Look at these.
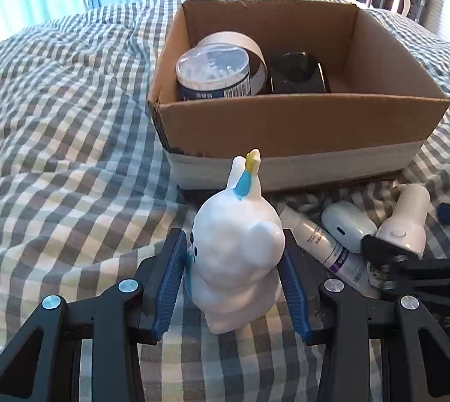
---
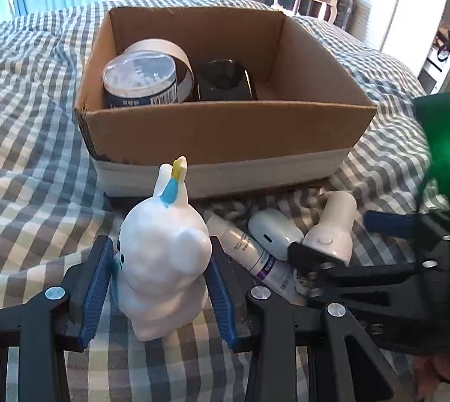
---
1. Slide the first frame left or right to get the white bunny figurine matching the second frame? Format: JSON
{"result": "left"}
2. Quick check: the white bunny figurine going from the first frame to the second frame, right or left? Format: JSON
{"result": "left"}
